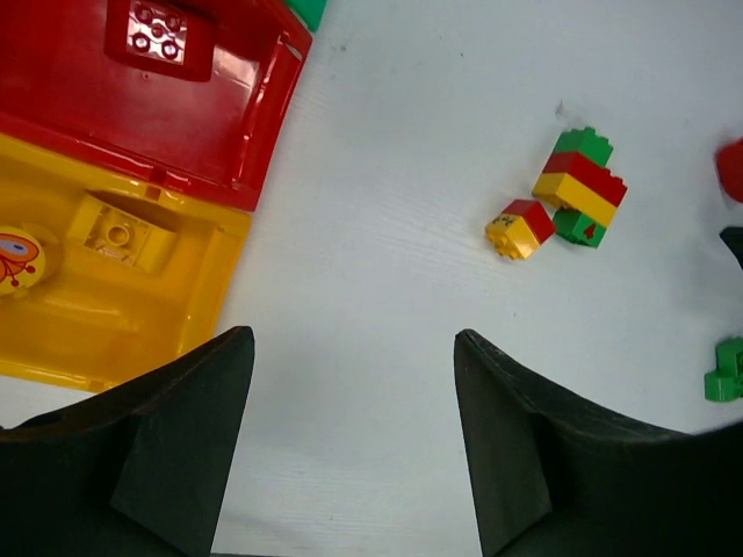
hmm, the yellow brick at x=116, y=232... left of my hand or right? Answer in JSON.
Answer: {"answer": "left"}
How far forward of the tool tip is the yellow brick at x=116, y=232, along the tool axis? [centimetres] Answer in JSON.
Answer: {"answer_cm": 12.6}
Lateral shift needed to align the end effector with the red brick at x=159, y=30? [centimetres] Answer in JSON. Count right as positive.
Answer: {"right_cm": -12.1}
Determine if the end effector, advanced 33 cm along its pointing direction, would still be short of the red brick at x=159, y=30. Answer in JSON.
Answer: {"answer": false}
